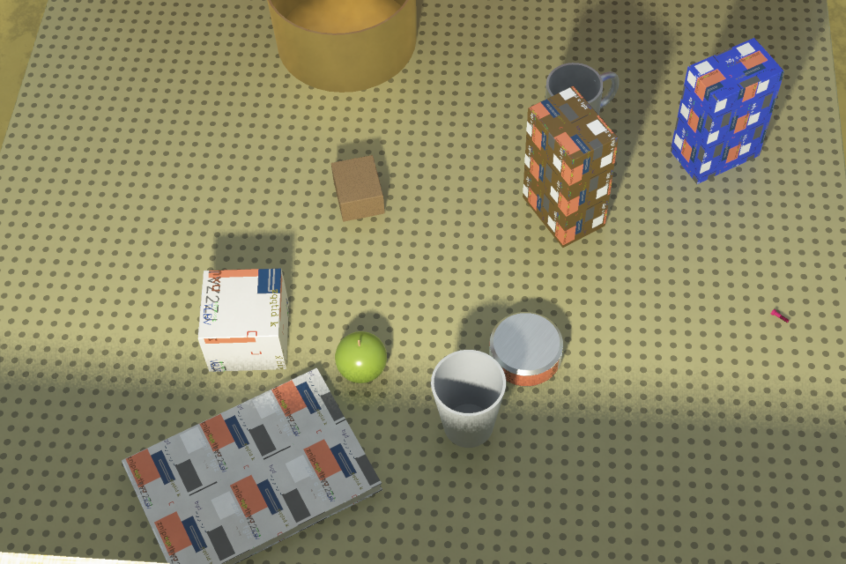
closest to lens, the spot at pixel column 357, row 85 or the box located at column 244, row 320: the box located at column 244, row 320
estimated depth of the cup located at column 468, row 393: 5.0 feet
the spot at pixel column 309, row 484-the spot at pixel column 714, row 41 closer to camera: the spot at pixel column 309, row 484
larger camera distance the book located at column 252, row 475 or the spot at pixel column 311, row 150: the spot at pixel column 311, row 150
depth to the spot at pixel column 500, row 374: 4.7 feet
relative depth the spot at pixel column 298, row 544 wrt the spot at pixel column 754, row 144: -0.8 feet
